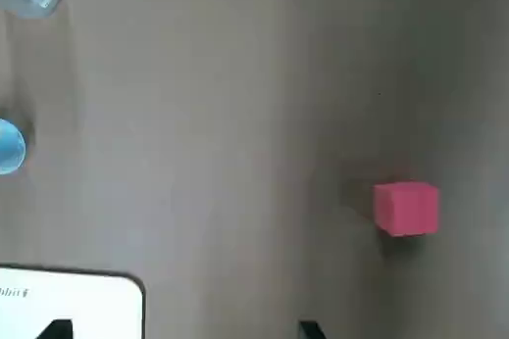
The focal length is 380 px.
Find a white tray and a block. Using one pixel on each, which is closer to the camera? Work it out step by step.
White tray: pixel (4, 305), depth ≈ 61.4 cm
Block: pixel (405, 205), depth ≈ 50.0 cm
Depths: 50.0 < 61.4
Closer: block
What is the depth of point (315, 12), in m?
0.505
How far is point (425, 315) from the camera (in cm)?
59.3
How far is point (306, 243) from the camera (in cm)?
57.5
